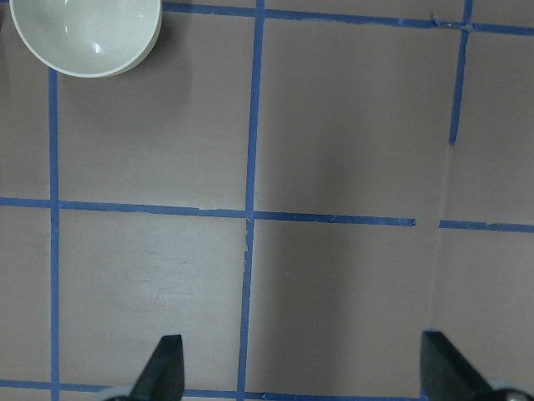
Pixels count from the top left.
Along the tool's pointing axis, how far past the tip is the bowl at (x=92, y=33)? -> Approximately 314 mm.
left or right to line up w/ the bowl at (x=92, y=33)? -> Looks like left.
